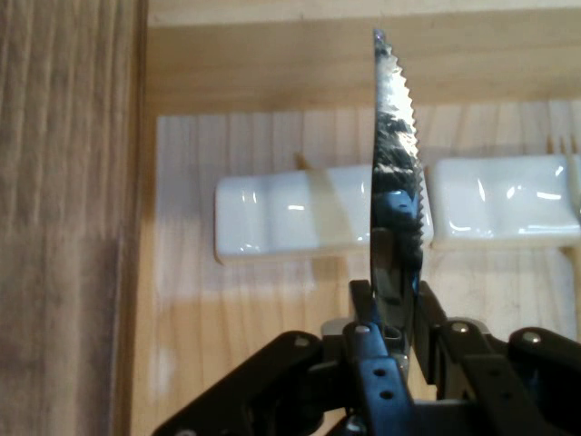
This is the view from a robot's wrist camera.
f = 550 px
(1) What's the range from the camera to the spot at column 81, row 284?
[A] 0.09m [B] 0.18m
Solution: B
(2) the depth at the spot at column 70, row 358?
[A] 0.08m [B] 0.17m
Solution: B
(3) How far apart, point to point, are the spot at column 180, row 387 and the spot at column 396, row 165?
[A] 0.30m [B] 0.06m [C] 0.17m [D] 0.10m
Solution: C
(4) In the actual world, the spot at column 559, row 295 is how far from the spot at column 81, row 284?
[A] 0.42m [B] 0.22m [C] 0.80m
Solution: B
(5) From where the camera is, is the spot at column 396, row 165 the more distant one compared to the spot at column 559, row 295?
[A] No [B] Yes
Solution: A
